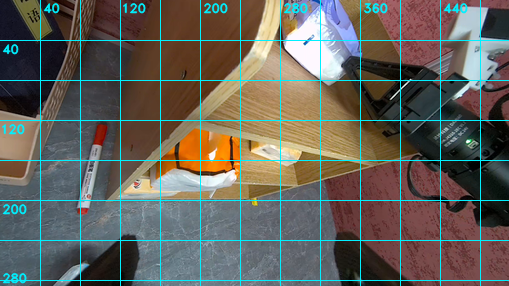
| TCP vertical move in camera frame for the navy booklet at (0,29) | Up. |
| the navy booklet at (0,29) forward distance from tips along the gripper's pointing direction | 226 millimetres. |
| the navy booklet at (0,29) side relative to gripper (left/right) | Left. |
